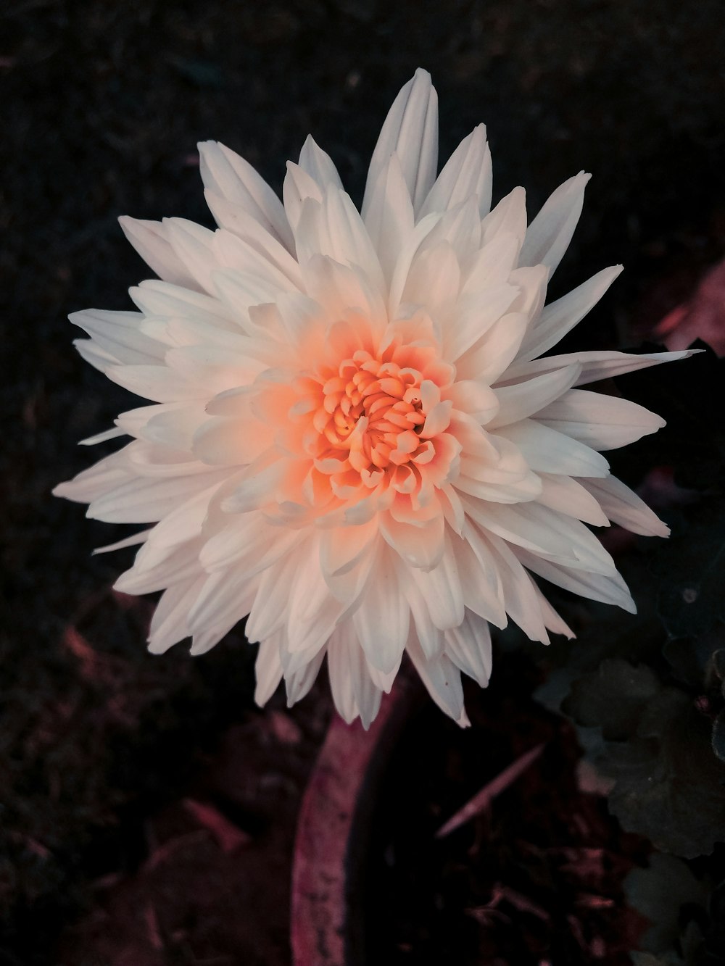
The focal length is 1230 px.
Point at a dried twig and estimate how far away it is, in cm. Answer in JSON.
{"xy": [490, 791], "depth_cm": 33.4}
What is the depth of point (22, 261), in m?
0.457
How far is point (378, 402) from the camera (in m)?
0.241
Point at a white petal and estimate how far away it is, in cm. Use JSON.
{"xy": [594, 364], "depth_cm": 23.5}
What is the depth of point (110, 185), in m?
0.456
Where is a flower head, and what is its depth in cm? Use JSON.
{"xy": [365, 418], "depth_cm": 23.6}
